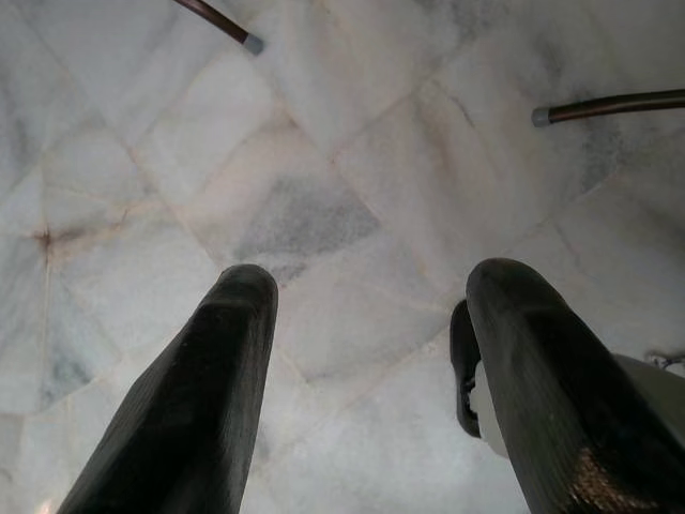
Say how far pixel [566, 181] is from the pale marble floor located at [321, 161]. Give it in m.

0.362 m

Need to know how much deeper pixel [155, 240] is than pixel [566, 181]. Give it in m.

0.096 m

Guess how far pixel [194, 272] is from the lens. Give it in m.

0.703 m

